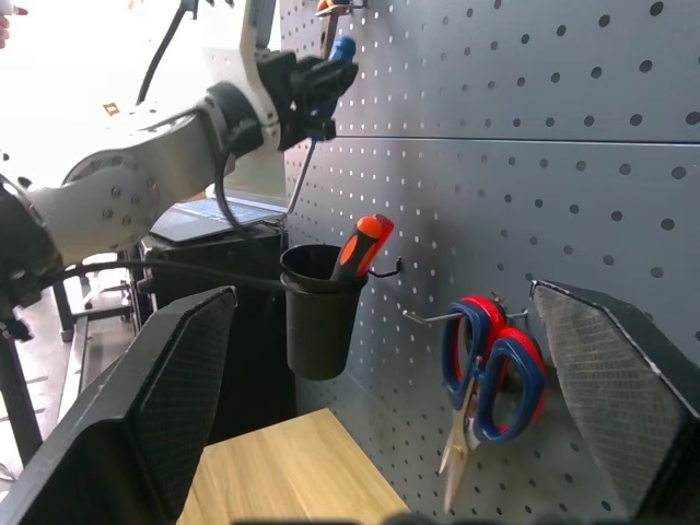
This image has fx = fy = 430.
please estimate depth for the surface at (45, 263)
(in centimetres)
22.1 cm.
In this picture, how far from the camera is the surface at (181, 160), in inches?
10.1 in.
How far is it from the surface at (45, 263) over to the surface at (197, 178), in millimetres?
95 mm.
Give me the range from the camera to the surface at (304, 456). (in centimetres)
55.2 cm.
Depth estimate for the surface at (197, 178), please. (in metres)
0.269 m.
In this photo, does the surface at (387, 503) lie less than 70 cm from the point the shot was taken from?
Yes.
